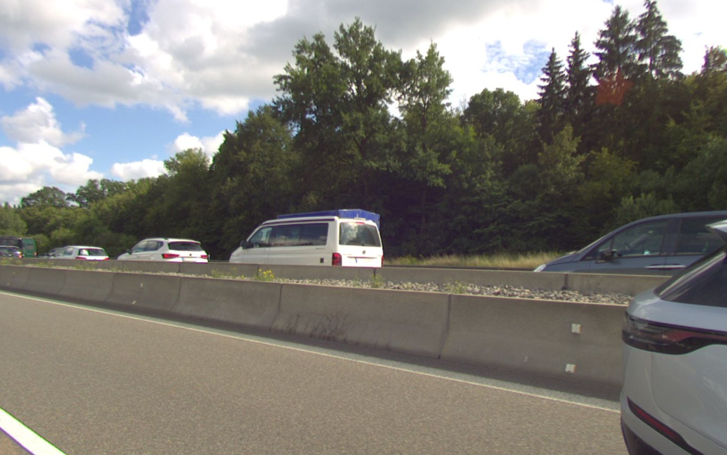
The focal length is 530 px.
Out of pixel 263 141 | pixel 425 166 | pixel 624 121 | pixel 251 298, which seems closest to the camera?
pixel 251 298

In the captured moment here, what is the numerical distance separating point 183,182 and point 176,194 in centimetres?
281

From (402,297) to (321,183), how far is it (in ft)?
168

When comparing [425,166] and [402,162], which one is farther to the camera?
[402,162]

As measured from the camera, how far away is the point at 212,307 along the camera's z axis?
412 inches

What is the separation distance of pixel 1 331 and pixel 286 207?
5944 cm

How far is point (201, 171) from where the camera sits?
80.5 m

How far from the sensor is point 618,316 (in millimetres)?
2149

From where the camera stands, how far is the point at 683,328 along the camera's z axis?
6.44ft

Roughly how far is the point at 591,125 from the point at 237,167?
144ft

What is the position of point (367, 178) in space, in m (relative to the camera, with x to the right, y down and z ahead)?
(0.47, -4.99, 55.59)

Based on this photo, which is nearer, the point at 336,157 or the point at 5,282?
the point at 5,282

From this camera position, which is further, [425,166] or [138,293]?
[425,166]

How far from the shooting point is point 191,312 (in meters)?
10.8

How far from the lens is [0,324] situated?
34.5 ft

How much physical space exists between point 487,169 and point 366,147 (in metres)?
12.0

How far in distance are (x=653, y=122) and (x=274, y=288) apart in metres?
53.5

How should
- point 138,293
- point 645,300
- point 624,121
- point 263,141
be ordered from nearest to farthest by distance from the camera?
point 645,300 → point 138,293 → point 624,121 → point 263,141

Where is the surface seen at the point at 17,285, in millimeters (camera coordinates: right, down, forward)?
(-12314, 2003, 19239)

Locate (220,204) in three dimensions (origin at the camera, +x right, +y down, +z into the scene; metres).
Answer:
(-20.04, -3.22, 75.29)

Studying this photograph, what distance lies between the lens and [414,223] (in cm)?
351

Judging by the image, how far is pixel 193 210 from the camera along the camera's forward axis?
76.6 m

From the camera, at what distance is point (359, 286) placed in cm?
854
